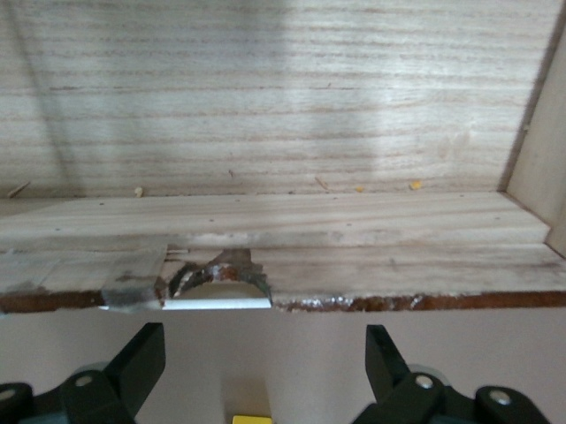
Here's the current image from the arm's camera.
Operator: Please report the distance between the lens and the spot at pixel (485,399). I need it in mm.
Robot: 97
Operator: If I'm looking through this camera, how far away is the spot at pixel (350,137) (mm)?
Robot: 171
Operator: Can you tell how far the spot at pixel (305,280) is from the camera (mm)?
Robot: 141
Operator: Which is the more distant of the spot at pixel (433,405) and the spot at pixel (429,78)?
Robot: spot at pixel (429,78)
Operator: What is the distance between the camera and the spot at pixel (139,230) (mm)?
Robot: 158
